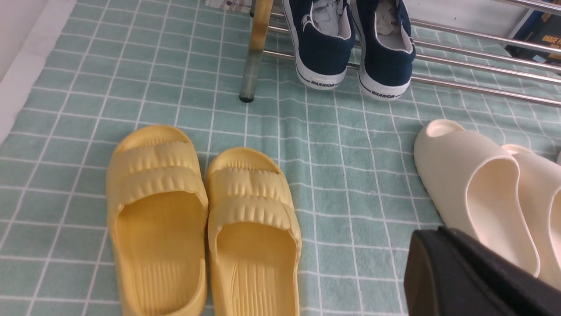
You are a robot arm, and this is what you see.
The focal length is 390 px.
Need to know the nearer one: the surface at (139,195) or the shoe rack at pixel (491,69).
the surface at (139,195)
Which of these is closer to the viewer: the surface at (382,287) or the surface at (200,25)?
the surface at (382,287)
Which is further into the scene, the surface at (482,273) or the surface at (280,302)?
the surface at (280,302)
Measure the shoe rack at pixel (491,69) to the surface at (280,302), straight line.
approx. 60.4 centimeters
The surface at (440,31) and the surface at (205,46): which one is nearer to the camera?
the surface at (205,46)
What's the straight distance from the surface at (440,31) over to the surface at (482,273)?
approx. 80.7 centimeters
